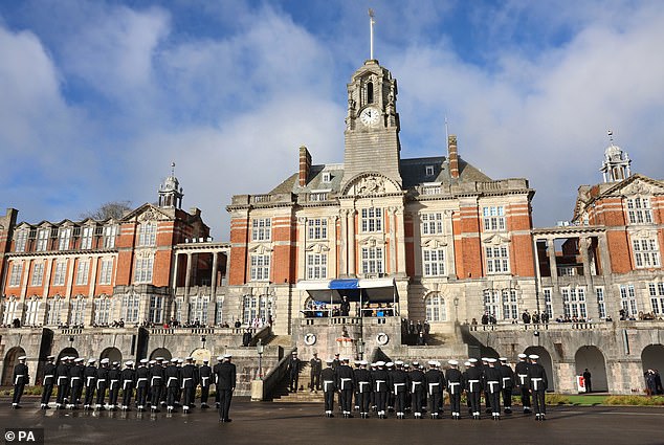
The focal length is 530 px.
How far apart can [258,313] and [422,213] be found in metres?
18.1

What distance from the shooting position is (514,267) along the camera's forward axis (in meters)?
46.3

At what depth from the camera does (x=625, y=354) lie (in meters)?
38.3

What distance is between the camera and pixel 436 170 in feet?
178

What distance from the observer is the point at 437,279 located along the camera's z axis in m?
47.6

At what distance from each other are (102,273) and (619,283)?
163 feet

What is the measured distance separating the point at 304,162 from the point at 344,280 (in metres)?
20.0

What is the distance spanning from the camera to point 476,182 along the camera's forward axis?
161 ft

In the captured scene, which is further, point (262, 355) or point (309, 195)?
point (309, 195)

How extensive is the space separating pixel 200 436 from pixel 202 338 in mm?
31019

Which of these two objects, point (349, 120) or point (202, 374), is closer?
point (202, 374)

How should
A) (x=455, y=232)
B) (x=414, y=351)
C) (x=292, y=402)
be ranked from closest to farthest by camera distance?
1. (x=292, y=402)
2. (x=414, y=351)
3. (x=455, y=232)

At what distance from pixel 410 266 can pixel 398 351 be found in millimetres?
15385

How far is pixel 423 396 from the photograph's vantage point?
2041 cm

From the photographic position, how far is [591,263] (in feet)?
167

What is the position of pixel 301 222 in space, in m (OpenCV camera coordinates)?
(-3.02, 0.00, 51.69)

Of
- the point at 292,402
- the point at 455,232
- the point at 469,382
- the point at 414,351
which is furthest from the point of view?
the point at 455,232

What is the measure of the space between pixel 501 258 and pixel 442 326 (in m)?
8.01

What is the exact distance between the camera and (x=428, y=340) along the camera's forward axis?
39.0 metres

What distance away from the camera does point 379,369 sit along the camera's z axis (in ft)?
65.8

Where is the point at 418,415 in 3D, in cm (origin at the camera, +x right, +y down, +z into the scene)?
(317, 708, 1942)

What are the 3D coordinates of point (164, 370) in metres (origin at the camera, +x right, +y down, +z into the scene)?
(-6.77, 5.98, 21.42)

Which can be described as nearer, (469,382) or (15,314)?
(469,382)
